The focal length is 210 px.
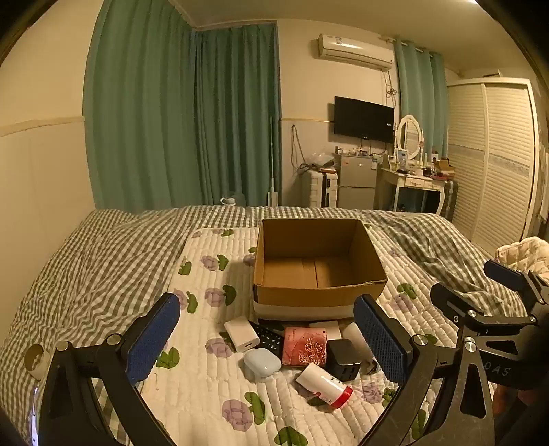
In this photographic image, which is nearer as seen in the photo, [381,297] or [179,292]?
[179,292]

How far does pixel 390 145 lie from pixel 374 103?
53.9 centimetres

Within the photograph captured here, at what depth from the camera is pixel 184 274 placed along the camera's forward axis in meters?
0.404

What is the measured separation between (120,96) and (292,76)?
1767 millimetres

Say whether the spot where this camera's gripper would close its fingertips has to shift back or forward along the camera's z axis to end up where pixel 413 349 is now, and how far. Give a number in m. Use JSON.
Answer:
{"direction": "back", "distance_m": 0.072}

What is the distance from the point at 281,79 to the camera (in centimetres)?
183.9

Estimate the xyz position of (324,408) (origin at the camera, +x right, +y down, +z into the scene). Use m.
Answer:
(0.079, 0.235, 0.207)

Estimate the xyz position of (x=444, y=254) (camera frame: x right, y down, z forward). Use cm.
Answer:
(42.6, 4.6, 37.2)

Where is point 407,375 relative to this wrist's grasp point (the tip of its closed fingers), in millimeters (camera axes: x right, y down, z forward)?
(51, 16, -80)

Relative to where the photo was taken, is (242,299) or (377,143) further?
(377,143)

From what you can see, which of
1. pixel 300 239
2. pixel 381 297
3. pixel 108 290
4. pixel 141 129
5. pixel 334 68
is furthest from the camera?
pixel 334 68

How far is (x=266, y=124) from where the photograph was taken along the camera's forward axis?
208.6 centimetres

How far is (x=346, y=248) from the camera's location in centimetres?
48.4

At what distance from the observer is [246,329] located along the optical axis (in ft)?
1.027

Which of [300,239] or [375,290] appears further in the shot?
[300,239]

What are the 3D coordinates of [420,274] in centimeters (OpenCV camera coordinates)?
(33.8, 8.8, 36.7)

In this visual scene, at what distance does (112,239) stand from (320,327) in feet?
1.673

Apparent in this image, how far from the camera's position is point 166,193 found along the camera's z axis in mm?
1490

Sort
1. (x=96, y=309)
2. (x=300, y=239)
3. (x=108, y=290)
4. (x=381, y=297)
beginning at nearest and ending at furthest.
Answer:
1. (x=96, y=309)
2. (x=108, y=290)
3. (x=381, y=297)
4. (x=300, y=239)

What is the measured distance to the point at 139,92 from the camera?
3.183 feet

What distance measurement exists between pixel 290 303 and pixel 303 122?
7.142ft

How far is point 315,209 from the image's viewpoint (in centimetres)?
72.4

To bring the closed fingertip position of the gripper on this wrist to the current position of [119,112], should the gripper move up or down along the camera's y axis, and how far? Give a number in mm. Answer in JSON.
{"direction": "up", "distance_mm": 750}

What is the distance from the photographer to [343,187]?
74.46 inches

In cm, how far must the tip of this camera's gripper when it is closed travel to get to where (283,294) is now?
18.3

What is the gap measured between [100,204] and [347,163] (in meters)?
1.934

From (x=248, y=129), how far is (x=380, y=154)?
1526 mm
